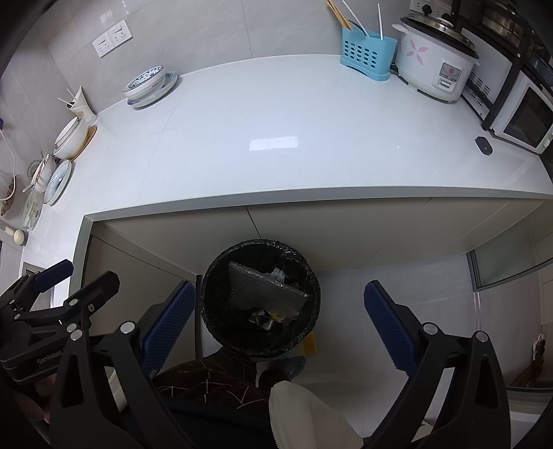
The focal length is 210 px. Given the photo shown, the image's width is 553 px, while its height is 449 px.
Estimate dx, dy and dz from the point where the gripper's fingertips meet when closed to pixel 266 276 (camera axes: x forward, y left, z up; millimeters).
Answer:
(395, 41, -92)

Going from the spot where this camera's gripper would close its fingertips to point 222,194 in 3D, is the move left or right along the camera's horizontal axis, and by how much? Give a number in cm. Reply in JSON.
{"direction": "left", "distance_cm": 9.6}

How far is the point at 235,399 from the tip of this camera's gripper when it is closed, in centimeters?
23.8

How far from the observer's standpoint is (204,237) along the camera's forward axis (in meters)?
0.543

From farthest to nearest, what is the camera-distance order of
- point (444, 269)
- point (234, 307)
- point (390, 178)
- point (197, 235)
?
point (444, 269)
point (234, 307)
point (197, 235)
point (390, 178)

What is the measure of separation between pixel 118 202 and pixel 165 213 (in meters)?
0.111

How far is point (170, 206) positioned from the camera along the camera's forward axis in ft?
1.145

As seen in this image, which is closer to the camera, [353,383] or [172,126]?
[172,126]

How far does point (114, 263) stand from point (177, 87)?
1.908 feet

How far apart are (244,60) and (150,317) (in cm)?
76.2

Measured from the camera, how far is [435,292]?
3.167 feet

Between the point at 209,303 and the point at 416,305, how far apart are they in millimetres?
1078

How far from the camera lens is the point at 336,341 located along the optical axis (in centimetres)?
93.2

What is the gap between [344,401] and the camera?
785 mm

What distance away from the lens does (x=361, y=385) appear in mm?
813

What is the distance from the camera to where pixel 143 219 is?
0.423m

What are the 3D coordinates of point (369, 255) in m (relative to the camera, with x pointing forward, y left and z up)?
(0.735, -0.320, -0.109)

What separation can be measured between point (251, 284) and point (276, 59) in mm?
687

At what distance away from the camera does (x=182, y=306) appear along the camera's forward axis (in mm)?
92

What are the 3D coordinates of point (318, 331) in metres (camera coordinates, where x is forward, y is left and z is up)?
(0.962, -0.179, -0.528)

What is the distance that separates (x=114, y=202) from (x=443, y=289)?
1516 mm

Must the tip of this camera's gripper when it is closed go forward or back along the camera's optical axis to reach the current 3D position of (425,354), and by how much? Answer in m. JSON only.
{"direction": "back", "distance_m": 0.079}

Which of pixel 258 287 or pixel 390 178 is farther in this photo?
pixel 258 287

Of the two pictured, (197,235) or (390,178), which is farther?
(197,235)

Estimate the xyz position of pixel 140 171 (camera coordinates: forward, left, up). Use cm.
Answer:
(37.3, 30.4, 11.5)

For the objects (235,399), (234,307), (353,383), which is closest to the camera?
(235,399)

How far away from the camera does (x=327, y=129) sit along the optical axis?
1.210 feet
